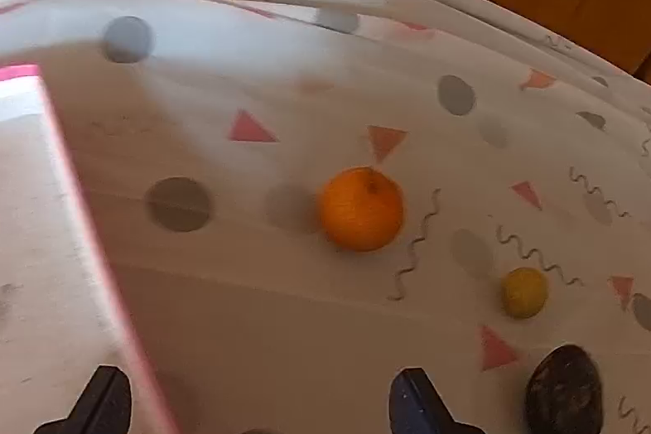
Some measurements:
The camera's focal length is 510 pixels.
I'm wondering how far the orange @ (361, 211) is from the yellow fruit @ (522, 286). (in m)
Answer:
Roughly 0.097 meters.
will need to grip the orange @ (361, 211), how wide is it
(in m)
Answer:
Somewhere near 0.038 meters.
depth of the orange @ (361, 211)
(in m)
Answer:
Around 0.216 meters.
